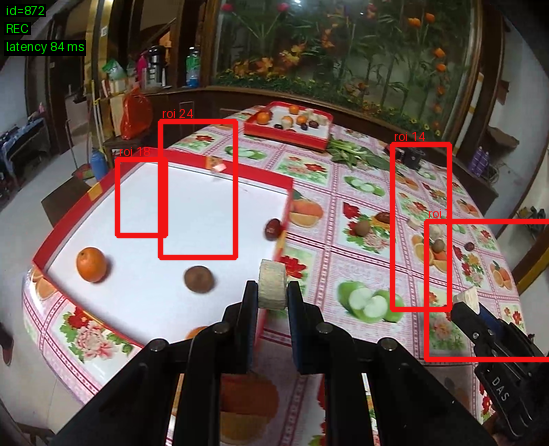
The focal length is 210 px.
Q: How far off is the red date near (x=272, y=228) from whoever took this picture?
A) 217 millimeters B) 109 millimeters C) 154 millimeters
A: A) 217 millimeters
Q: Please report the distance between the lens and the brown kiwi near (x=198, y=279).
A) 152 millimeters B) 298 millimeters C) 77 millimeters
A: A) 152 millimeters
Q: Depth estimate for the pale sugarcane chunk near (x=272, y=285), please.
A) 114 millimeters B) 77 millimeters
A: A) 114 millimeters
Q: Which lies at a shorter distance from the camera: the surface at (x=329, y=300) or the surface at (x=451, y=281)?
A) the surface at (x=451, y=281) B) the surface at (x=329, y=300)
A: B) the surface at (x=329, y=300)
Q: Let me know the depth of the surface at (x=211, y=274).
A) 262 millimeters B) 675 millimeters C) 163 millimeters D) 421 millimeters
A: C) 163 millimeters
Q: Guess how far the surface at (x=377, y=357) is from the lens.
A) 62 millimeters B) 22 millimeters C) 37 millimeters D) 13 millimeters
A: A) 62 millimeters
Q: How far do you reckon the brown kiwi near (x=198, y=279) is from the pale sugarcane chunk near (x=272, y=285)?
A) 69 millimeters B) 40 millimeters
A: A) 69 millimeters
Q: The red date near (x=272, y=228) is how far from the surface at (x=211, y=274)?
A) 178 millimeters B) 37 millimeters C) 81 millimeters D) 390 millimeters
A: C) 81 millimeters
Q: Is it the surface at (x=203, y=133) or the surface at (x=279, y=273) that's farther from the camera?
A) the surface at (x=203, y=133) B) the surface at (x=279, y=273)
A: A) the surface at (x=203, y=133)
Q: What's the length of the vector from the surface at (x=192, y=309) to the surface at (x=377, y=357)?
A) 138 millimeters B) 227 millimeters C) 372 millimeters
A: A) 138 millimeters
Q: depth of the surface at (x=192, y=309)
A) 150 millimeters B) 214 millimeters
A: A) 150 millimeters
